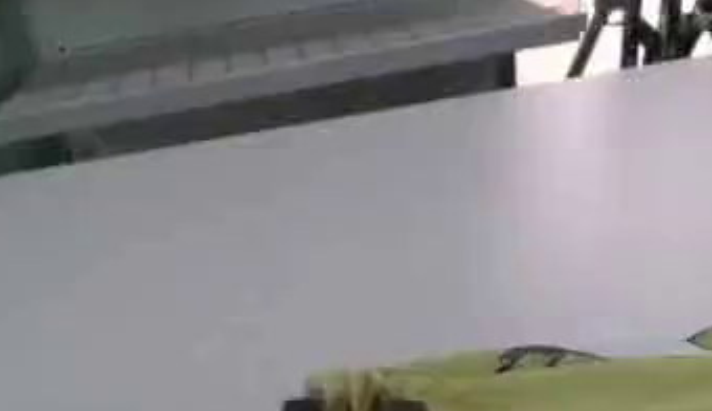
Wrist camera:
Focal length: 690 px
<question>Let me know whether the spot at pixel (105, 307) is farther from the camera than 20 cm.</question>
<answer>Yes.</answer>
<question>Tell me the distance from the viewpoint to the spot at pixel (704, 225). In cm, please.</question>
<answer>The depth of the spot at pixel (704, 225) is 35.0 cm.</answer>
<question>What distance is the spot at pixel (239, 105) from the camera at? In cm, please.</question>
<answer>The spot at pixel (239, 105) has a depth from the camera of 132.1 cm.</answer>
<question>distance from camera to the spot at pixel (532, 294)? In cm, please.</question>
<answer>From where the picture was taken, the spot at pixel (532, 294) is about 31.0 cm away.</answer>
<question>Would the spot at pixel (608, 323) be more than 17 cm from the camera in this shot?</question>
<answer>Yes.</answer>
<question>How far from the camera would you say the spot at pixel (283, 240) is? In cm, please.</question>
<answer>Seen from the camera, the spot at pixel (283, 240) lies at a depth of 38.5 cm.</answer>
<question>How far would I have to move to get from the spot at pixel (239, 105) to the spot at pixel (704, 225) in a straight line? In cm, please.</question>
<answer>Straight-line distance, the spot at pixel (239, 105) to the spot at pixel (704, 225): 106.7 cm.</answer>
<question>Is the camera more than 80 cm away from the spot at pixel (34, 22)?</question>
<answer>Yes.</answer>
